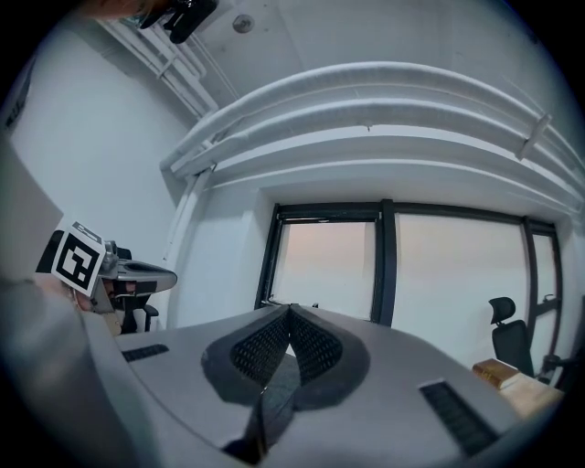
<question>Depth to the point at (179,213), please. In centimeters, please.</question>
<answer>101 cm</answer>
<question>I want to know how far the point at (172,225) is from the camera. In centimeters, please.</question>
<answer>100 cm</answer>
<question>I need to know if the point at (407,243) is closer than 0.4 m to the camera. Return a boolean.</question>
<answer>false</answer>
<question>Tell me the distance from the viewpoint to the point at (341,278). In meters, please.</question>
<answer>0.92 m</answer>
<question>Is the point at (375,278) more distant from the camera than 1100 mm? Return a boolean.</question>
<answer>false</answer>
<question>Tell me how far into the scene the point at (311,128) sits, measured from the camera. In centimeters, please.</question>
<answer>65 cm</answer>
